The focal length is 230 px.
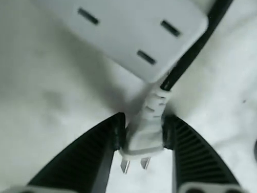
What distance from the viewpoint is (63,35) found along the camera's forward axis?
0.301 ft

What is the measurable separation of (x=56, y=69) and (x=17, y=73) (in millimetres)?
19

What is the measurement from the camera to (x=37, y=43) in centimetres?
9.6

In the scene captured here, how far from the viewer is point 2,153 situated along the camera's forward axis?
6.00 inches

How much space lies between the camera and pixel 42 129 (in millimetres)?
131

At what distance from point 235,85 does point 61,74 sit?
7.5 cm

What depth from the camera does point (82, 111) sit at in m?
0.117

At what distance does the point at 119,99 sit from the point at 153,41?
0.124 feet

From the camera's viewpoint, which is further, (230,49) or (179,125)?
(179,125)

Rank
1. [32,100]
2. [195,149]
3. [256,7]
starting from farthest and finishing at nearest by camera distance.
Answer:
[32,100]
[195,149]
[256,7]

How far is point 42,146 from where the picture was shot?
0.141m

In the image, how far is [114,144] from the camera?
116 mm

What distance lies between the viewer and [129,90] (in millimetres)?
104

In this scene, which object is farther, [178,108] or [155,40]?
[178,108]

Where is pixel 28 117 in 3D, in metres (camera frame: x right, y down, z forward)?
(-0.053, 0.011, 0.126)

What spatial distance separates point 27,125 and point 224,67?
4.15 inches

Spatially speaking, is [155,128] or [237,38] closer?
[237,38]

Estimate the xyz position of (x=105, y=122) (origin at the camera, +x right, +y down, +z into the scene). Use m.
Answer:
(-0.011, 0.013, 0.114)

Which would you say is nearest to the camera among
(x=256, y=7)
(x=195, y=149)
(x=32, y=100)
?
(x=256, y=7)

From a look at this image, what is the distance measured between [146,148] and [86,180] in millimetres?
44

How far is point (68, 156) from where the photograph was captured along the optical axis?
96mm

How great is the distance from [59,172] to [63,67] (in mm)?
43

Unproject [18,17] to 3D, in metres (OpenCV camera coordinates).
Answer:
(-0.042, -0.030, 0.090)
